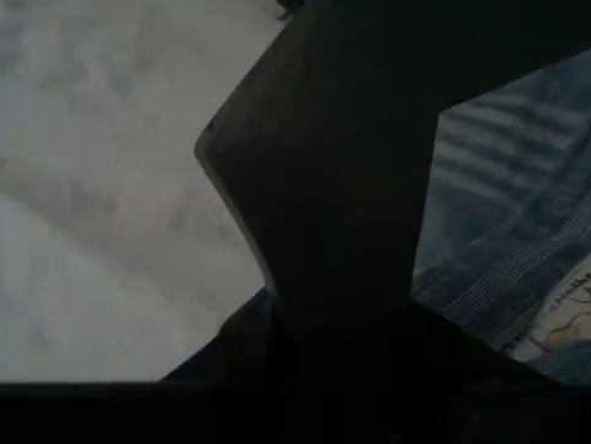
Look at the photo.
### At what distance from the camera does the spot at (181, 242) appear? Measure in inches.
Around 12.9in

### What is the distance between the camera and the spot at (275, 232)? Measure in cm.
Around 8.2cm

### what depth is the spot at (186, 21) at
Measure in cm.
Around 30.6cm

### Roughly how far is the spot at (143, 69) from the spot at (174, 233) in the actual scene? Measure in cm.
Around 12.9cm

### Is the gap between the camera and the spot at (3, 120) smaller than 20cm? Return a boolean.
False

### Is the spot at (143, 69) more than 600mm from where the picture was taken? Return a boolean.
False

